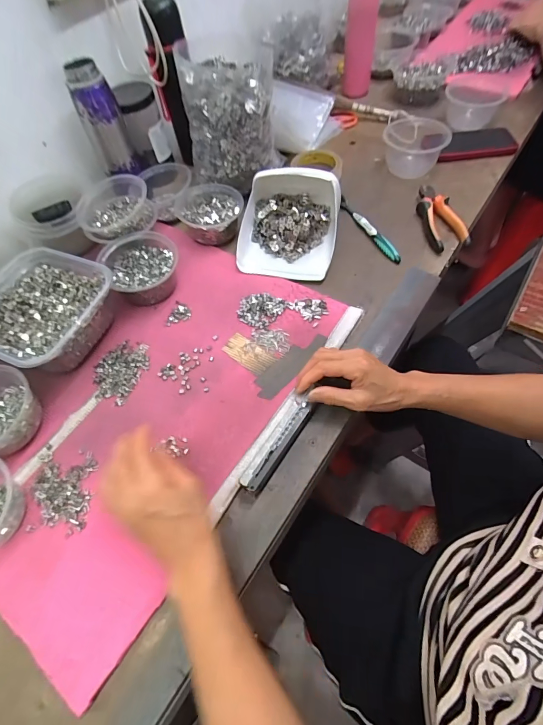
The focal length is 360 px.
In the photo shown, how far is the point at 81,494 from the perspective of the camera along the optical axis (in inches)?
16.33

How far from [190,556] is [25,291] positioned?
1.459 ft

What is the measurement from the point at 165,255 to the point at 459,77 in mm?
801

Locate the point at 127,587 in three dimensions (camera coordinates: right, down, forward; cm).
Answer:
(-14.6, 22.8, 36.7)

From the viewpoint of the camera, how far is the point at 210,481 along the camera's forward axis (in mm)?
409

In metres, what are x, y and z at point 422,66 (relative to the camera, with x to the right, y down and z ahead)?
(0.330, -0.644, 0.789)

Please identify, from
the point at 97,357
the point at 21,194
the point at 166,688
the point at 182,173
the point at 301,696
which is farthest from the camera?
the point at 301,696

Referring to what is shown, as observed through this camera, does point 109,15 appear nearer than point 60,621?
No

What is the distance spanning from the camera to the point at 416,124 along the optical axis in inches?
27.53

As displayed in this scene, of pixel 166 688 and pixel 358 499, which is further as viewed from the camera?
pixel 358 499

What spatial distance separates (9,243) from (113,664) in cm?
60.2

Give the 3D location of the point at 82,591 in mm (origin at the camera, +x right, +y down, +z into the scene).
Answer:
(-192, 232, 368)

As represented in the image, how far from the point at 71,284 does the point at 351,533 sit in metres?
0.58

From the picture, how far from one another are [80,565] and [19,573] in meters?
0.06

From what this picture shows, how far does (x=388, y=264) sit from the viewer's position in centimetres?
57.6

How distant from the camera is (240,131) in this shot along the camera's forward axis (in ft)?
1.85

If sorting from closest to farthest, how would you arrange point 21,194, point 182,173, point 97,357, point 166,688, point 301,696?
point 166,688
point 97,357
point 21,194
point 182,173
point 301,696

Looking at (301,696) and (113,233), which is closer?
(113,233)

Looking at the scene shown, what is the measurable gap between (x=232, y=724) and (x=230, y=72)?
74.9cm

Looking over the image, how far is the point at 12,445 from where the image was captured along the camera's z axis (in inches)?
17.04

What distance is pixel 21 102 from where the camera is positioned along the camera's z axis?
1.836ft

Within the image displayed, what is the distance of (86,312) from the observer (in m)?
0.48

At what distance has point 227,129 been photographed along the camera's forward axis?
1.840 ft
